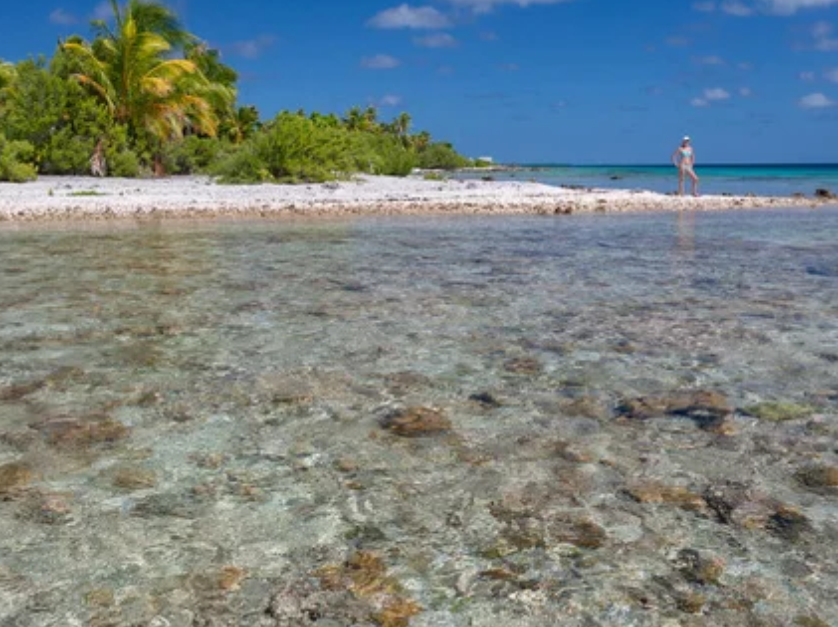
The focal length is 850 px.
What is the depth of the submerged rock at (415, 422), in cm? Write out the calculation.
Opposite edges: (379, 424), (448, 418)
Real size ≈ 35.6 cm
Size in the image = sqrt((448 - 379)^2 + (424 - 418)^2) = 69 px
Distance from the camera = focal length * real size / size in the image = 850 * 35.6 / 69 = 438.6 cm
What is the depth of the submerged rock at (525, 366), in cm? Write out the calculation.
Opposite edges: (503, 366), (542, 366)
Real size ≈ 25.4 cm
Size in the image = 542 - 503 = 39 px
Distance from the camera = focal length * real size / size in the image = 850 * 25.4 / 39 = 553.6 cm
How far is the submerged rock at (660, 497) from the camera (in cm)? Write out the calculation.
Opposite edges: (624, 490), (706, 503)
Real size ≈ 33.6 cm
Size in the image = sqrt((706 - 624)^2 + (503 - 490)^2) = 83 px
Distance from the camera = focal length * real size / size in the image = 850 * 33.6 / 83 = 344.1 cm
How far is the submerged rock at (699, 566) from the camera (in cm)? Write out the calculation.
Opposite edges: (676, 567), (723, 567)
Real size ≈ 15.5 cm
Size in the image = 723 - 676 = 47 px
Distance from the camera = focal length * real size / size in the image = 850 * 15.5 / 47 = 280.3 cm
